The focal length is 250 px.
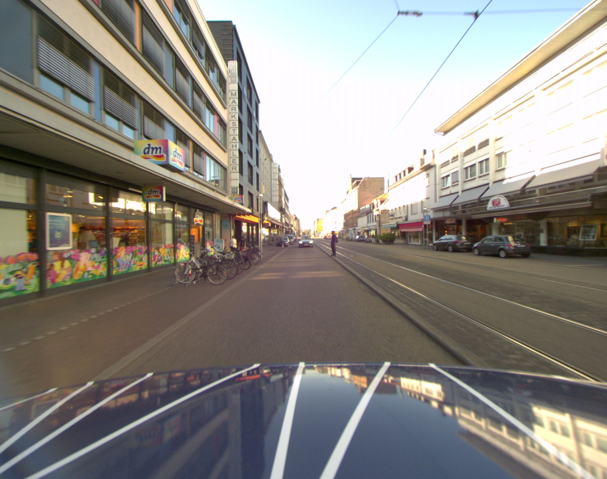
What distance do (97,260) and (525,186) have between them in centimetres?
2689

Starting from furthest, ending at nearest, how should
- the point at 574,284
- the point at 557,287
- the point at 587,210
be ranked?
the point at 587,210 > the point at 574,284 > the point at 557,287

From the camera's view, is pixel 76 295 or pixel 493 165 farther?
pixel 493 165

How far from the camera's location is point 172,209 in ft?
40.2

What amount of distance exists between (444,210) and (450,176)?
430 cm

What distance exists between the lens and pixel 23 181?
5.77m

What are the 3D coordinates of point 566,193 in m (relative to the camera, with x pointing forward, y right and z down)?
(16.52, 17.12, -3.04)

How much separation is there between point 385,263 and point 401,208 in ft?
108

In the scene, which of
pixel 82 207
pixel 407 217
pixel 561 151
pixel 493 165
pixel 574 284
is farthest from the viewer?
pixel 407 217

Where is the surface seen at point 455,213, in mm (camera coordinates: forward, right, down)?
(28407, 17055, -2911)

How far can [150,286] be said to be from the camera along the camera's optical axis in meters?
8.37

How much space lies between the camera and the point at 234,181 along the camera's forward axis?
70.4 feet

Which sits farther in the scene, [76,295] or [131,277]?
[131,277]

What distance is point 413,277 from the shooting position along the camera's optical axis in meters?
9.18

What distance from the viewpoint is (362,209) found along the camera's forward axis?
76.2 m

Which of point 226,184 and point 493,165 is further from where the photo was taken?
point 493,165

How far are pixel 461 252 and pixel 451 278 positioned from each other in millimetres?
16394

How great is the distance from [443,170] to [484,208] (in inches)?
345

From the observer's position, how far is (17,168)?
5464mm

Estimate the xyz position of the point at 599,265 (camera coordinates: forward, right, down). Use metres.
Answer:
(12.58, 14.63, 1.29)

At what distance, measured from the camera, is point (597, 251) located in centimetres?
1489

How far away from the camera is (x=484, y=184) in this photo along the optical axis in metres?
23.9

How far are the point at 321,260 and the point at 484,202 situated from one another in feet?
60.4
